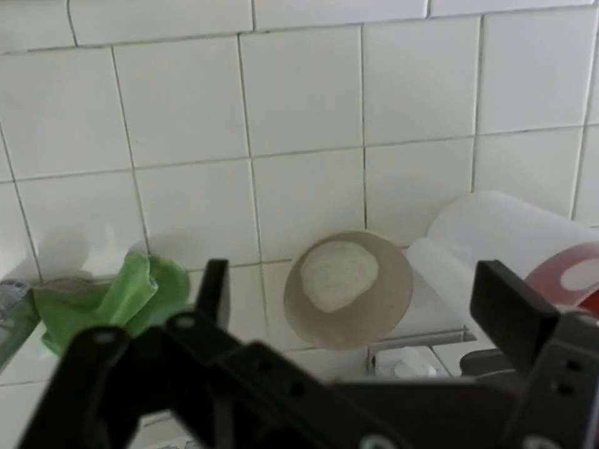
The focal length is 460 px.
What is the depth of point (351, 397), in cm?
8.9
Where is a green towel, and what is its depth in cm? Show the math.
Position in the image: (133, 303)
Endpoints: (45, 326), (187, 274)
Size in the image = √((187 - 45)² + (326 - 274)²) = 151 px
True size ≈ 14.4 cm
Distance = focal length · true size / size in the image = 460 · 14.4 / 151 = 43.9 cm
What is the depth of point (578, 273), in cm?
30.9
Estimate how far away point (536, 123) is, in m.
0.451
